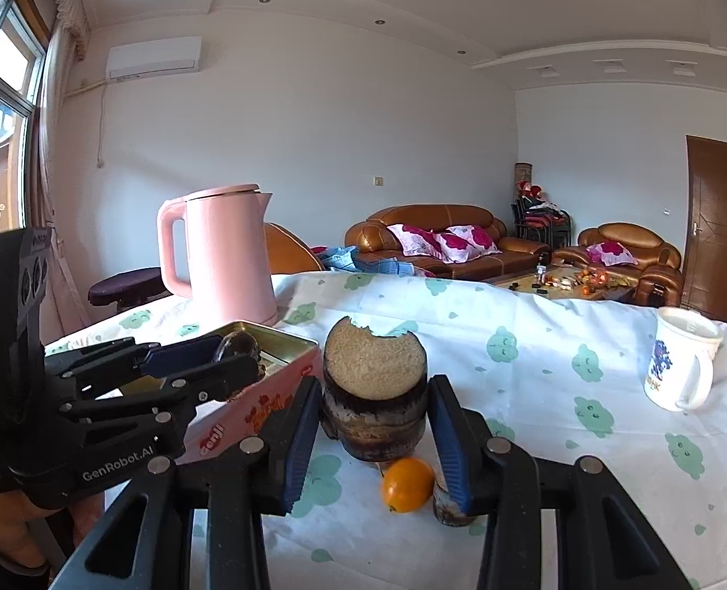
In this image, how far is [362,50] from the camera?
2.546 m

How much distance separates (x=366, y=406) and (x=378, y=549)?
131 millimetres

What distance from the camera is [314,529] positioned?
0.167 metres

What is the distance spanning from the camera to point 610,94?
258.0 cm

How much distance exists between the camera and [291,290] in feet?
1.887

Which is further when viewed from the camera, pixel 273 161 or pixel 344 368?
pixel 273 161

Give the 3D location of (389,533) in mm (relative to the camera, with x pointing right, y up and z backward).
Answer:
(15, -152, -163)

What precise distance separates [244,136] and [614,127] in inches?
166.66

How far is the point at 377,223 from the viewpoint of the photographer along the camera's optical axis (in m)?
2.795

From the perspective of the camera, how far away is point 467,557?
0.137 meters

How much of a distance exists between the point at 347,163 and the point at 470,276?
1506mm

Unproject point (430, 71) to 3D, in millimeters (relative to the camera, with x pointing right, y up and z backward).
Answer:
(749, 2604, -3000)

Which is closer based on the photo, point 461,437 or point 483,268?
point 461,437

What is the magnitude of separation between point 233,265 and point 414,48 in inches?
146.61

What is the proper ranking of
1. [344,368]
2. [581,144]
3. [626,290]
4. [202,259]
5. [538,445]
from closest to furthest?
[344,368]
[538,445]
[202,259]
[626,290]
[581,144]

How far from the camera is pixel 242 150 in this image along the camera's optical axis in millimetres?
2281

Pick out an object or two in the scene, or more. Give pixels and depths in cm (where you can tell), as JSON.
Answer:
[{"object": "green-patterned tablecloth", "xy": [551, 411], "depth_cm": 26.1}, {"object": "white mug", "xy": [682, 364]}, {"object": "dark sugarcane chunk", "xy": [375, 390], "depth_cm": 10.1}]

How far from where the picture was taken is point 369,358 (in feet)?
0.355
